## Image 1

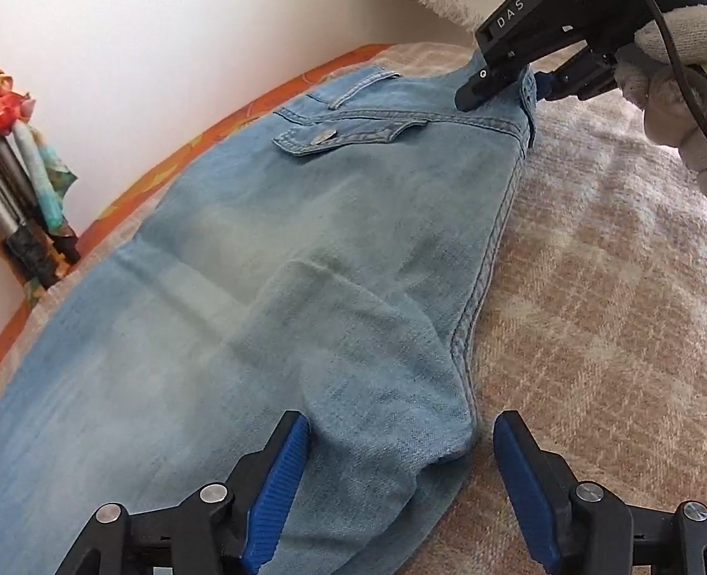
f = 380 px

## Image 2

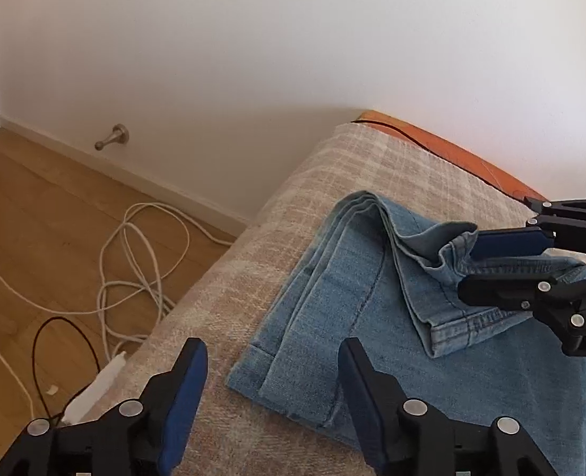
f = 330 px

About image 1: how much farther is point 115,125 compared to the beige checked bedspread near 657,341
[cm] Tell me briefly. Just about 24.3 centimetres.
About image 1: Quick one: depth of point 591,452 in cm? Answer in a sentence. That's 10.8 centimetres.
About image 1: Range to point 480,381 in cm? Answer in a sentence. I'd estimate 14.0 centimetres.
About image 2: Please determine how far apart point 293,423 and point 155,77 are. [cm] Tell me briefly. 60.0 centimetres
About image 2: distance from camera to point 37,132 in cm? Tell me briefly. 74.8 centimetres.
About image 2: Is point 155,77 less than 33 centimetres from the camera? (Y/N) N
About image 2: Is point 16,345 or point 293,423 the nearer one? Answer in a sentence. I'd say point 293,423.
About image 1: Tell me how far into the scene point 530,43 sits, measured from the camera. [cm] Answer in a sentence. It's roughly 14.9 centimetres from the lens.
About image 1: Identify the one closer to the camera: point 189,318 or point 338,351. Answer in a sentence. Point 338,351 is in front.
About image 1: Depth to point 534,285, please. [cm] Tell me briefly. 16.2 centimetres, roughly.
